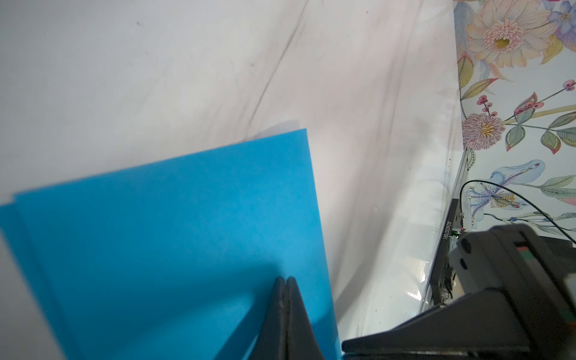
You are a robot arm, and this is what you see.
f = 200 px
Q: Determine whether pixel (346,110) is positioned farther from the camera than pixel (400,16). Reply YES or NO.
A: NO
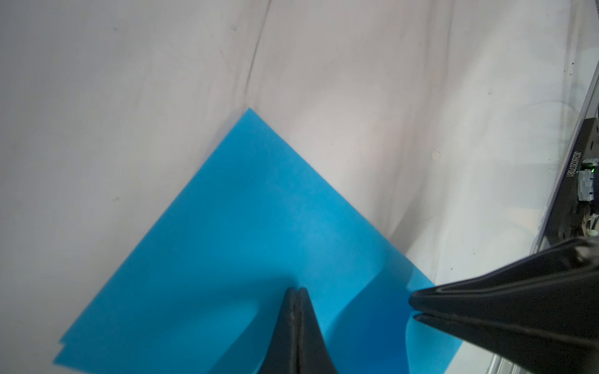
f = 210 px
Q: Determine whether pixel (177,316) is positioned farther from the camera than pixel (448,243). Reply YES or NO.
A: NO
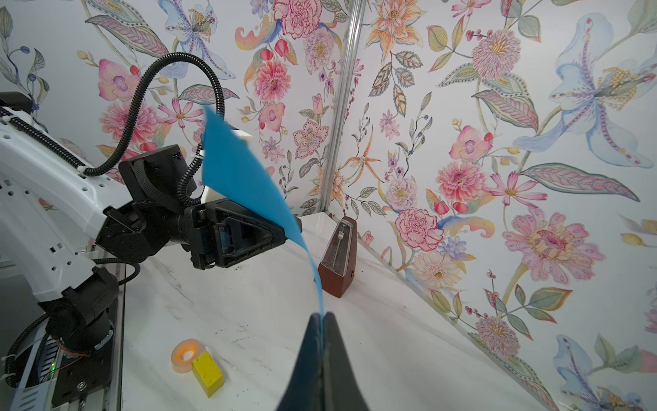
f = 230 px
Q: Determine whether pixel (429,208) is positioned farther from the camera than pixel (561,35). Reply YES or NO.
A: YES
